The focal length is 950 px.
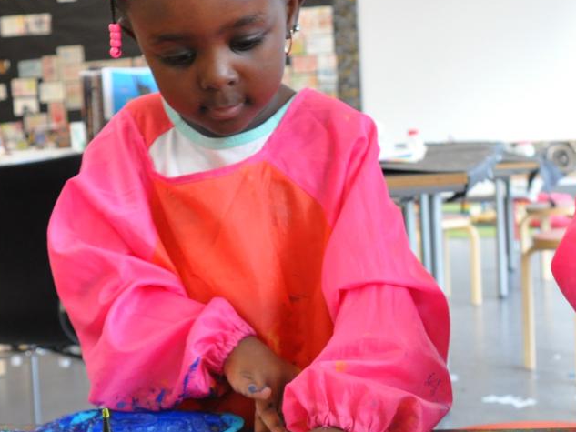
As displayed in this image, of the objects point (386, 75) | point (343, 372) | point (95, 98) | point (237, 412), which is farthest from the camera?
point (386, 75)

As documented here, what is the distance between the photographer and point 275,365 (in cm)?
112

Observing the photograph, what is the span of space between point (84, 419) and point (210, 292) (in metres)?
0.25

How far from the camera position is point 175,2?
3.71 ft

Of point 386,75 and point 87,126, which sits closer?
point 87,126

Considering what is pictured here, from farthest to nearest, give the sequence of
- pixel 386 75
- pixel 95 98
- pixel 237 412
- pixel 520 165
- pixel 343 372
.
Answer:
pixel 386 75, pixel 520 165, pixel 95 98, pixel 237 412, pixel 343 372

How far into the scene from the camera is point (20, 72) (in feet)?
24.0

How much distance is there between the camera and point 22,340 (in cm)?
271

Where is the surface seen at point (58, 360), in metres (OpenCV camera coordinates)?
(-1.02, 0.65, 4.45)

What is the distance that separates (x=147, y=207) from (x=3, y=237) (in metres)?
1.47

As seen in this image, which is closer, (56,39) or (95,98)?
(95,98)

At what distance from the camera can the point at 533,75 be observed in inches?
253

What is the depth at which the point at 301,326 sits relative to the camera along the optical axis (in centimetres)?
123

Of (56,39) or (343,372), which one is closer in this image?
(343,372)

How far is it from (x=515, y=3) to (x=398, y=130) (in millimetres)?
1206

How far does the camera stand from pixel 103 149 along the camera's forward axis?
1.30m

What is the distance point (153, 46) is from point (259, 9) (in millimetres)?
134

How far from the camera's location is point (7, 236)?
2616mm

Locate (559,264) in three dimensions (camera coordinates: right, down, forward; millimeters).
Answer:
(292, 52, 998)

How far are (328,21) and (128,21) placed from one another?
18.6ft

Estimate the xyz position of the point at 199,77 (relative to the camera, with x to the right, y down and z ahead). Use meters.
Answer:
(-0.10, -0.16, 1.14)

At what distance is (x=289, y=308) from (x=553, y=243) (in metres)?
2.20

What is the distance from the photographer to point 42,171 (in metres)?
2.53
